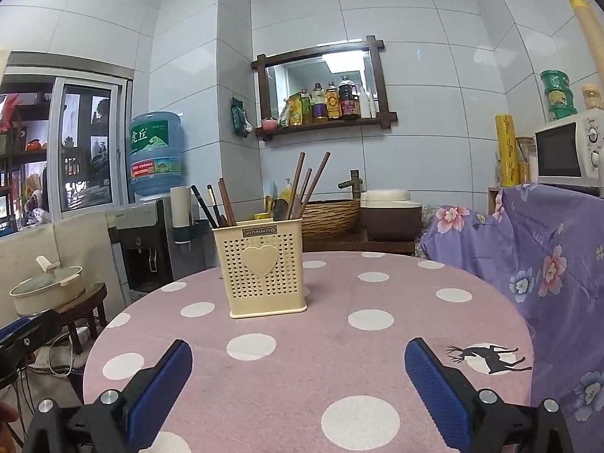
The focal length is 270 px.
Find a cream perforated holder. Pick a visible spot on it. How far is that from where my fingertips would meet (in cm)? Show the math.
Where the fingertips would meet: pixel (300, 338), depth: about 12.9 cm
Cream perforated holder: pixel (259, 254), depth: about 40.9 cm
Ahead = object depth - fingertip depth = 40.9 - 12.9 = 28.0 cm
Right of the fingertips: about -6.0 cm
Down from the fingertips: about -5.4 cm
Distance = sqrt(ahead^2 + right^2 + down^2) = sqrt(28.0^2 + (-6.0)^2 + (-5.4)^2) = 29.1 cm
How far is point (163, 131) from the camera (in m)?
0.945
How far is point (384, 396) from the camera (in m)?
0.231
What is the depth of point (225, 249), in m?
0.403
